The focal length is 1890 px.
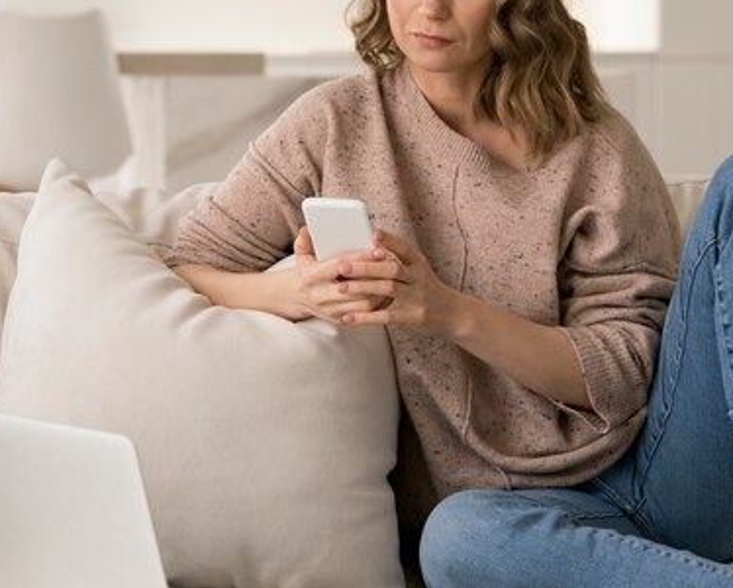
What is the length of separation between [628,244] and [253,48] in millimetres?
5183

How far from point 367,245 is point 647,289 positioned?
1.26 ft

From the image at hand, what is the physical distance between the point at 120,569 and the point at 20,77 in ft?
12.4

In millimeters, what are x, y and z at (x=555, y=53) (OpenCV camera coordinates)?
(210, -267, 2097)

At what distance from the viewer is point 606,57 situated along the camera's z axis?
648 centimetres

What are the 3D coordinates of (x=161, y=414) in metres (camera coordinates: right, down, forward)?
(-0.19, 0.11, 1.76)

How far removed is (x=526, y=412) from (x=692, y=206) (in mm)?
431

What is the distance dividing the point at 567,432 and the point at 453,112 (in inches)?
15.0

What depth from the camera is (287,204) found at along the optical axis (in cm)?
204

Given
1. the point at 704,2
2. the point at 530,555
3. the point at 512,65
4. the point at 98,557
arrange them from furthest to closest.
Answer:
the point at 704,2, the point at 512,65, the point at 530,555, the point at 98,557

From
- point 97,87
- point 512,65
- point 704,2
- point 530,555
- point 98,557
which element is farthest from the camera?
point 704,2

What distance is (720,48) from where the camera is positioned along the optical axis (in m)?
6.58

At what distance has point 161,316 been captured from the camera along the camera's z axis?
1.81 m

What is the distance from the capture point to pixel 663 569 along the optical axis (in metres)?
1.71

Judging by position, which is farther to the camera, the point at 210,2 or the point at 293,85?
the point at 210,2

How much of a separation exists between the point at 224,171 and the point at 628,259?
3461mm

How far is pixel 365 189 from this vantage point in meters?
2.02

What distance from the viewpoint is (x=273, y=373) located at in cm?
179

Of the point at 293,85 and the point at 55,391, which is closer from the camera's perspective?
the point at 55,391

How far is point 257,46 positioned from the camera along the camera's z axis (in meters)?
7.15

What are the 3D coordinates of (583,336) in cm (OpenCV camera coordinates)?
(22, 4, 195)

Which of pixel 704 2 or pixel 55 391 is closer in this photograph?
pixel 55 391

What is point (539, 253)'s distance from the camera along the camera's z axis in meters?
2.00
